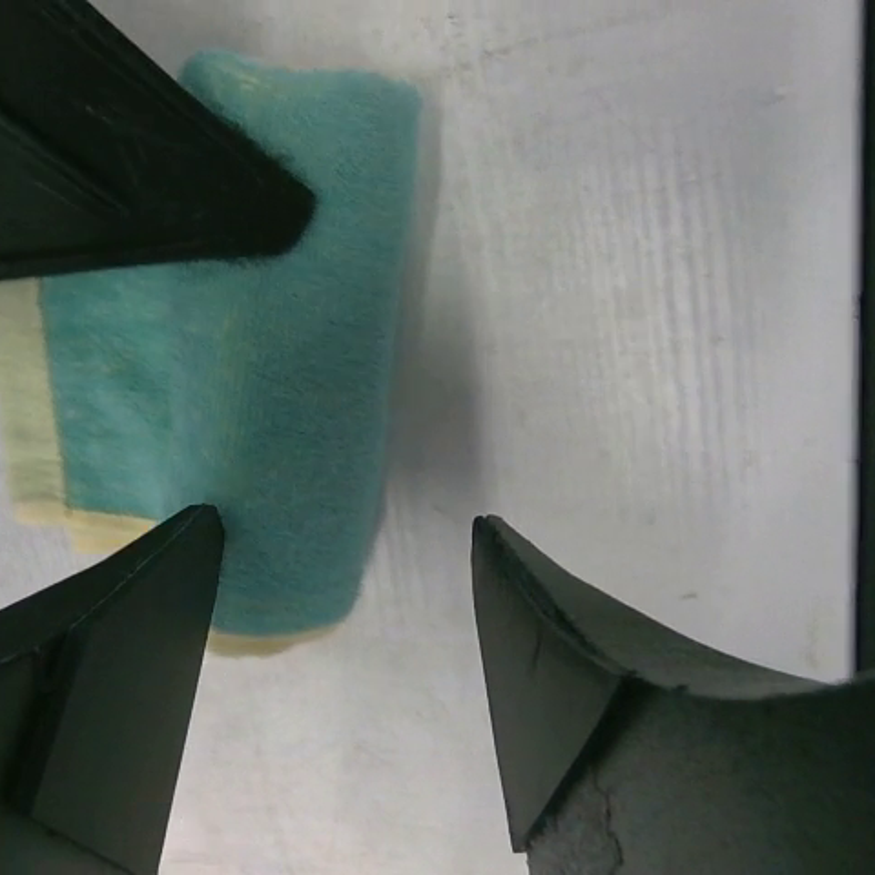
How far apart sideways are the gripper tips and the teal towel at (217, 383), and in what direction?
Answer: 3 cm to the left, more or less.
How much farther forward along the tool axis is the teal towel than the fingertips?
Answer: Roughly 3 cm ahead of the tips.
